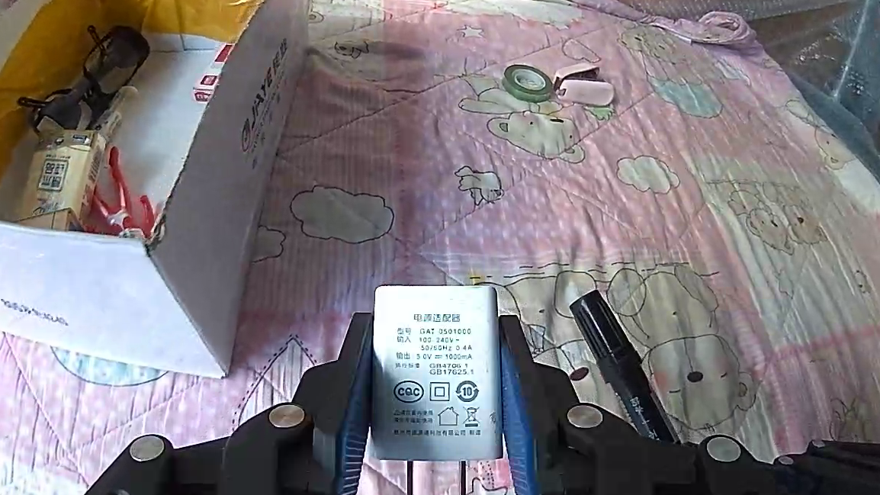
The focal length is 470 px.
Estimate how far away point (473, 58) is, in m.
0.440
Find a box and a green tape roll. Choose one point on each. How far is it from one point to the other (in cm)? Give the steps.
Box: pixel (157, 300), depth ≈ 15.0 cm
Green tape roll: pixel (525, 82), depth ≈ 43.3 cm
Gap in the image plane ≈ 24.5 cm
Depth gap = 43.3 - 15.0 = 28.3 cm
Total distance = √(gap in the image plane² + depth gap²) = √(24.5² + 28.3²) = 37.4 cm
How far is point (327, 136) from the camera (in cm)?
34.5
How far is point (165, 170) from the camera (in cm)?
29.9
